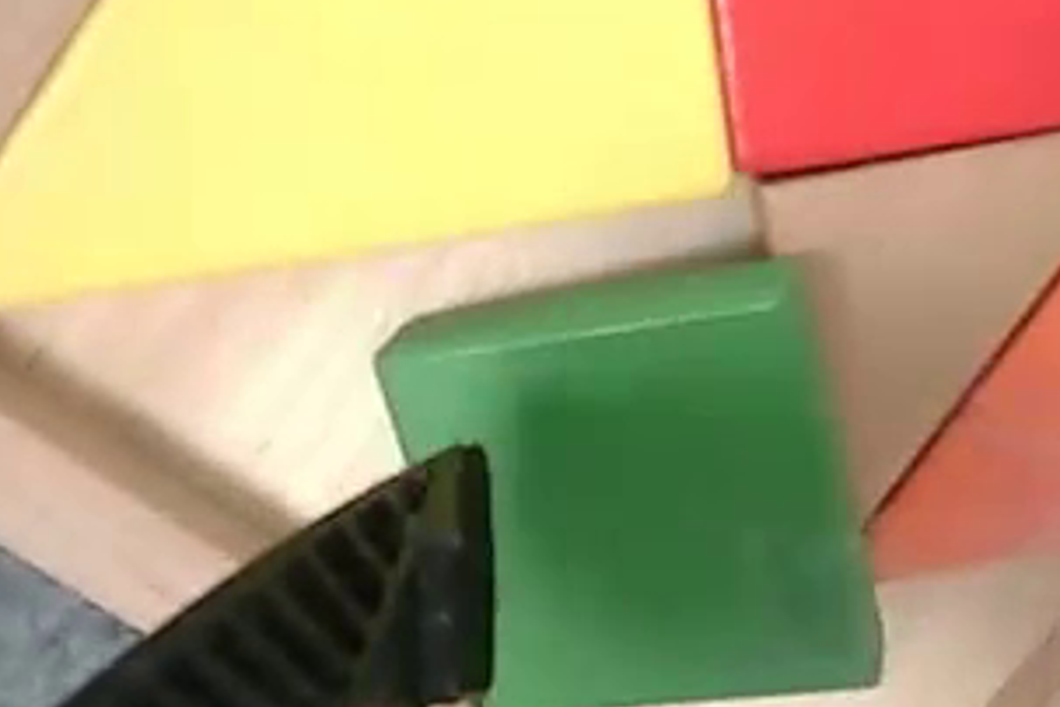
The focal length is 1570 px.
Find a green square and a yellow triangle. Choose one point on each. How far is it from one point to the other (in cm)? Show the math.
Green square: pixel (680, 530), depth: about 12.7 cm
Yellow triangle: pixel (407, 12), depth: about 12.1 cm
Offset in the image plane: about 4.6 cm
Depth offset = 12.7 - 12.1 = 0.6 cm
Total distance = sqrt(offset in the image plane^2 + depth offset^2) = sqrt(4.6^2 + 0.6^2) = 4.6 cm
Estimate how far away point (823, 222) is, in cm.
12.8
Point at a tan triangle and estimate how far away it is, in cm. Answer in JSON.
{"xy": [928, 250], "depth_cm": 12.9}
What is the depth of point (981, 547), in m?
0.136
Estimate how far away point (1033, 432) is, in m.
0.133
